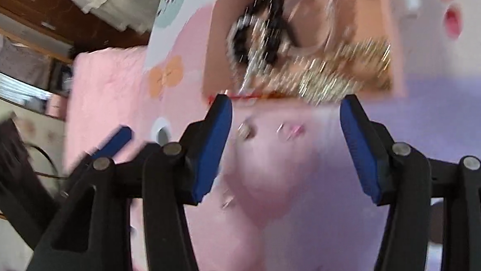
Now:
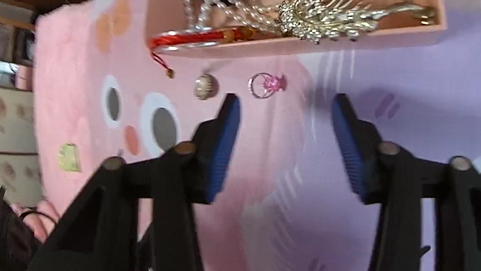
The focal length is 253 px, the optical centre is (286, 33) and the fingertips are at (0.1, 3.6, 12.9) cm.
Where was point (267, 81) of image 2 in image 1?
[290, 129]
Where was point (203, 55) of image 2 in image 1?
[245, 109]
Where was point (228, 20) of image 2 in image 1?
[264, 85]
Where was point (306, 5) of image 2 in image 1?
[316, 78]
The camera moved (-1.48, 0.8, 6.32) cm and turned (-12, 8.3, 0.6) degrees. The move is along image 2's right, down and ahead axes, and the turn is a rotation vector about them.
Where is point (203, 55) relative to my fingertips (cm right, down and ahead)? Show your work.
In image 1: (245, 109)
Lens distortion: small
With the camera's turn undone = (245, 109) rotated by (12, -8.3, -0.6) degrees = (209, 56)
Disparity in x = 209 − 203 = 6 px, too small to triangulate
Depth by eye ≈ 16.8 cm
Right of the camera ≈ -5.7 cm
Down from the camera ≈ 1.5 cm
Offset = (right, down, depth) − fingertips = (-5.7, 1.5, 16.8) − (0.1, 3.6, 12.9) = (-5.8, -2.1, 3.9) cm
If I closed now, would that point be between the fingertips? no
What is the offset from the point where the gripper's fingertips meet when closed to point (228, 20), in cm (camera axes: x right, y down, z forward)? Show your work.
In image 1: (264, 85)
Lens distortion: too large to triangulate
Depth by eye ≈ 18.0 cm
Right of the camera = (x − centre x) × depth / focal length = (228 − 286) × 18.0 / 253 = -4.1 cm
Down from the camera = (y − centre y) × depth / focal length = (20 − 33) × 18.0 / 253 = -0.9 cm
Offset = (right, down, depth) − fingertips = (-4.1, -0.9, 18.0) − (0.1, 3.6, 12.9) = (-4.2, -4.5, 5.1) cm
If I closed now, would that point be between the fingertips? no
